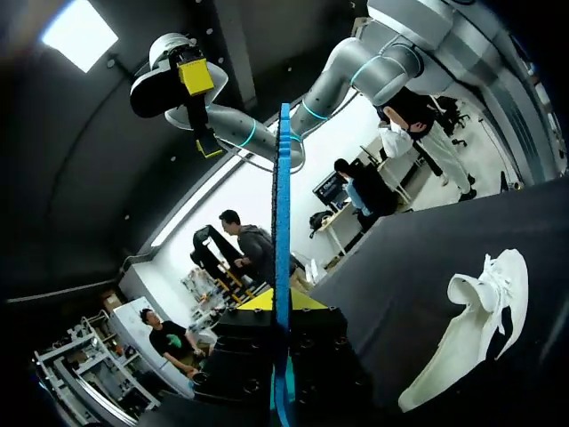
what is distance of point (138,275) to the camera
254.4cm
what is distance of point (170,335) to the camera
162.9cm
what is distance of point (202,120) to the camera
22.0cm
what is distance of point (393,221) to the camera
78.2cm
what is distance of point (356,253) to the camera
88.4cm
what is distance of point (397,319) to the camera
32.3cm
